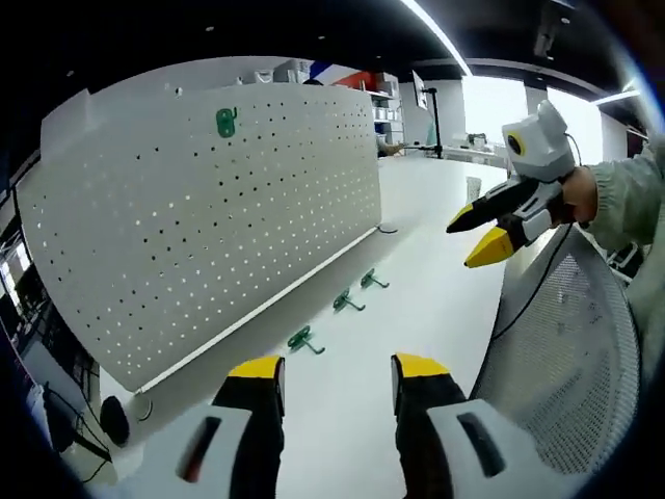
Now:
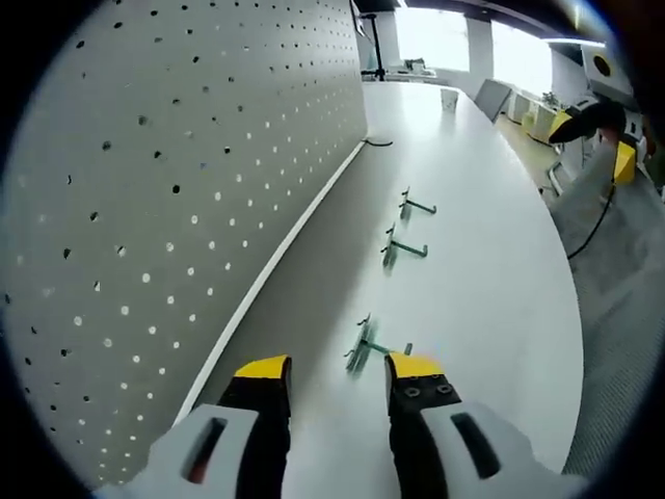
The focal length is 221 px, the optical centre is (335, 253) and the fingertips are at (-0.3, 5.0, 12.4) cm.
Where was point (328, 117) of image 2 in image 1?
[341, 201]
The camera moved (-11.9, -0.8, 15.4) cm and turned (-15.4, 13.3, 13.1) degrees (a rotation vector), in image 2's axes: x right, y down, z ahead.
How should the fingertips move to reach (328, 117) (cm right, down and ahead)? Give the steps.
In image 1: (341, 201)
Lens distortion: noticeable, but triangulation still works here
Without the rotation = (341, 201) rotated by (15.4, -13.3, -13.1) degrees = (266, 136)
Parallax in x = 266 - 328 = -62 px
Pixels from centre = 266 - 335 = -69 px
Depth = (focal length · move right - pixels from centre · move ahead) / parallax = (221 · (-11.9) - (-69) · 15.4) / (-62) = (-2629.9 - (-1062.6)) / (-62) = -1567.3 / (-62) = 25.3 cm
Right of the camera ≈ -0.9 cm
Down from the camera ≈ -18.0 cm
Offset = (right, down, depth) - fingertips = (-0.9, -18.0, 25.3) - (-0.3, 5.0, 12.4) = (-0.6, -23.0, 12.9) cm
Between the fingers? no
